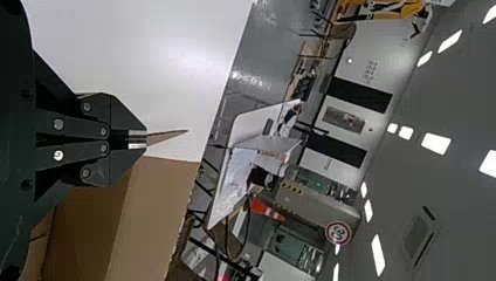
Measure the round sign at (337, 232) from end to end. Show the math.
Real span ≈ 45.3 cm
Edge pixels: (325, 232), (351, 232)
Span in pixels = 351 − 325 = 26 px
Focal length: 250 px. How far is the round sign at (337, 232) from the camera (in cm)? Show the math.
Distance = focal length × real span ÷ span in pixels = 250 × 45.3 ÷ 26 = 435.6 cm
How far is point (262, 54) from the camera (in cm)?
294.6
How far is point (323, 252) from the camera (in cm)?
1099.0
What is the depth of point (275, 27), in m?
2.959
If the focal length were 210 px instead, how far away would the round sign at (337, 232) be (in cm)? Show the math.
Distance = focal length × real span ÷ span in pixels = 210 × 45.3 ÷ 26 = 365.9 cm
